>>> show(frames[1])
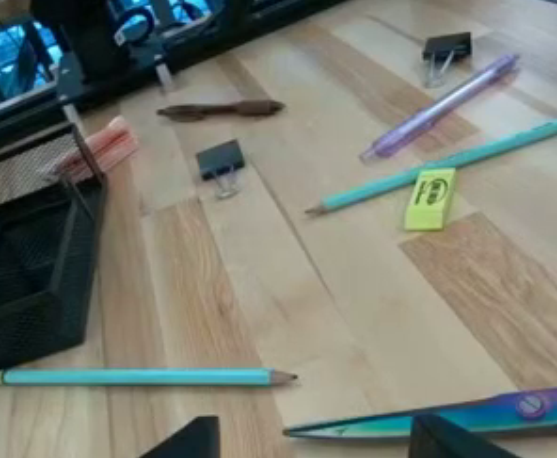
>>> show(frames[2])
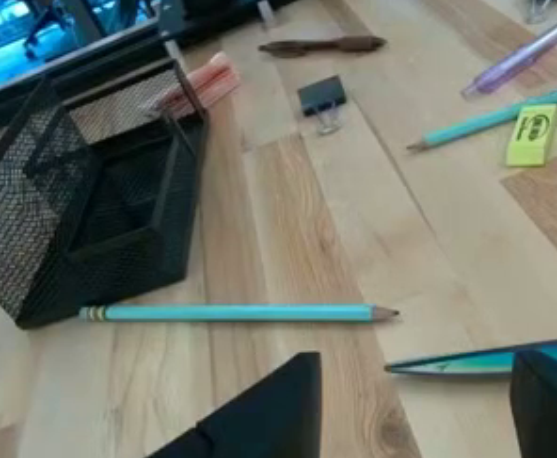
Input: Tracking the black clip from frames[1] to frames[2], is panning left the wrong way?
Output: yes
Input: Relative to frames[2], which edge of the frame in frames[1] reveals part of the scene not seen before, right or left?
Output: right
